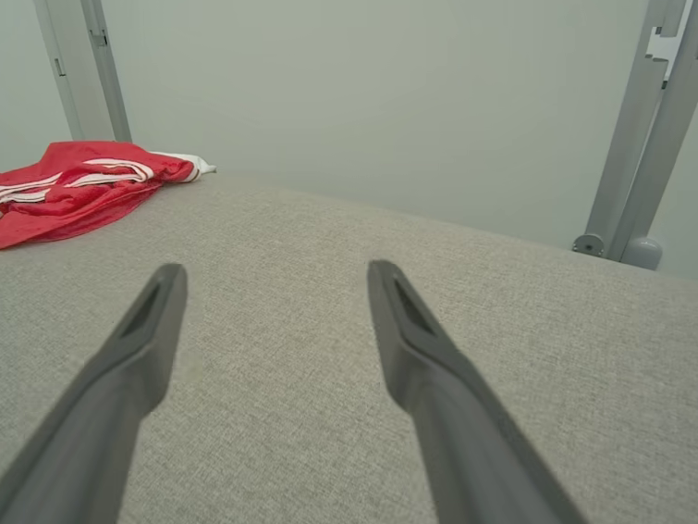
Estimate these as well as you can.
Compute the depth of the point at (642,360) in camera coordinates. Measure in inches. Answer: 11.3 in
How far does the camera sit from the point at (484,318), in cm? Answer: 31.4 cm
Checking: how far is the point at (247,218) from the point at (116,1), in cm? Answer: 77.3 cm
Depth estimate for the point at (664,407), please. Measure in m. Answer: 0.259 m
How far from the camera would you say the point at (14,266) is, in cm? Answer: 35.6 cm
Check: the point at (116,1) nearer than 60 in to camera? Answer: yes
